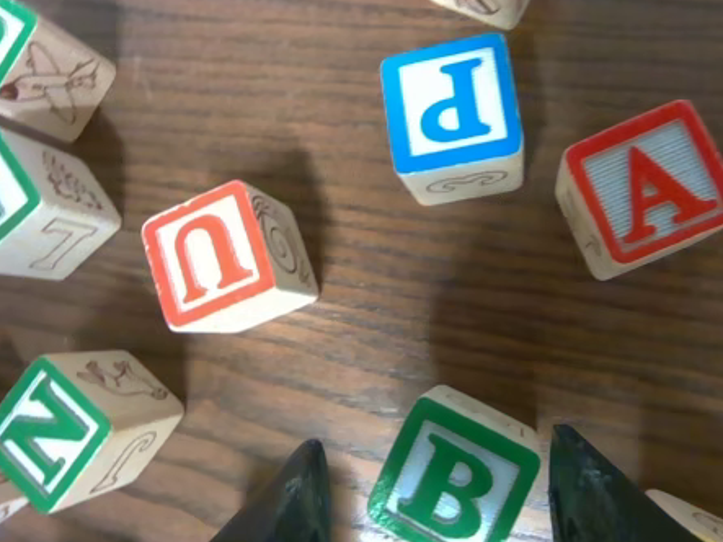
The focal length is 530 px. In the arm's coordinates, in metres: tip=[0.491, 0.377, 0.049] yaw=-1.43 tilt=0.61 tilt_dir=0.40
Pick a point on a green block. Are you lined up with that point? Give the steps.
Green block: at (464, 462)
Where the gripper would land if lowered vertically: (440, 462)
Gap right in the image ≈ 0.006 m
Gap up in the image ≈ -0.001 m
Image right, in the arm's axes = (cos(yaw), sin(yaw)) = (cos(-1.43), sin(-1.43)) = (0.140, -0.990)
Image up, in the arm's axes = (-sin(yaw), cos(yaw)) = (0.990, 0.140)
Move = gap right × image right + gap up × image up = 0.006 × (0.140, -0.990) + (-0.001) × (0.990, 0.140) = (0.000, -0.006) m
Goal = tip + move = (0.491, 0.377) + (0.000, -0.006) = (0.491, 0.371) m
Distance to move = √(0.000² + (-0.006)²) = 0.006 m
Lined up (within 0.02 m)? 0.006 < 0.02, so yes
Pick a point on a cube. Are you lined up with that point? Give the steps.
Cube: at (449, 87)
Where the gripper would land if lowered vertically: (440, 462)
Gap right in the image ≈ 0.004 m
Gap up in the image ≈ 0.084 m
Image right, in the arm's axes = (cos(yaw), sin(yaw)) = (cos(-1.43), sin(-1.43)) = (0.140, -0.990)
Image up, in the arm's axes = (-sin(yaw), cos(yaw)) = (0.990, 0.140)
Move = gap right × image right + gap up × image up = 0.004 × (0.140, -0.990) + 0.084 × (0.990, 0.140) = (0.084, 0.008) m
Goal = tip + move = (0.491, 0.377) + (0.084, 0.008) = (0.575, 0.385) m
Distance to move = √(0.084² + 0.008²) = 0.084 m
Lined up (within 0.02 m)? 0.084 ≥ 0.02, so no
